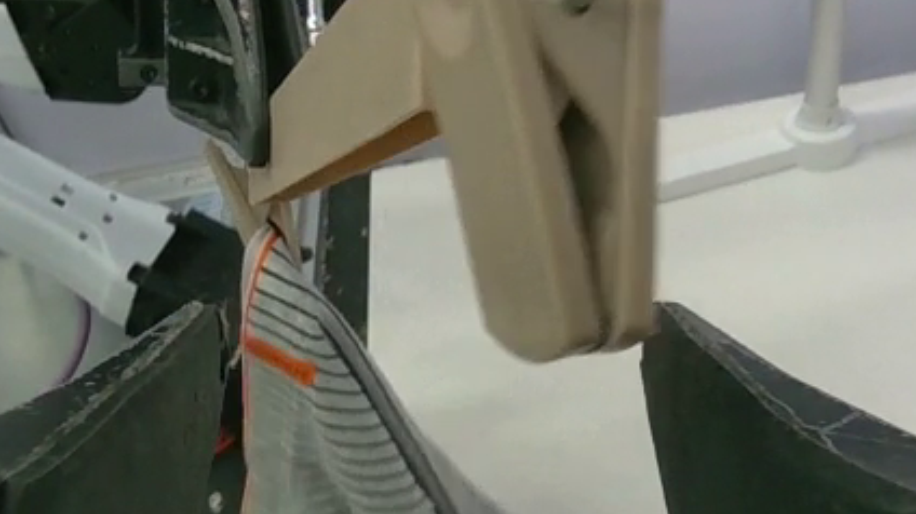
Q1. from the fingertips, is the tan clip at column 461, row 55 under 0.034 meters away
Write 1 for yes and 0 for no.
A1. 0

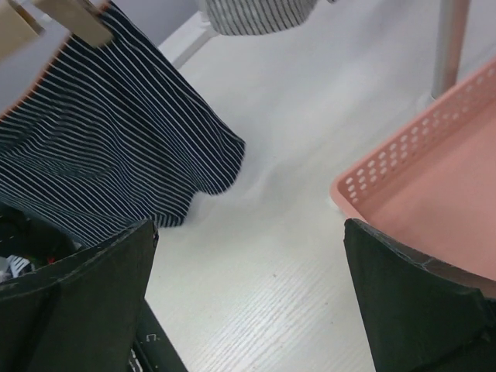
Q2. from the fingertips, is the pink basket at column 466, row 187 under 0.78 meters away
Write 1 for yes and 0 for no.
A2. 1

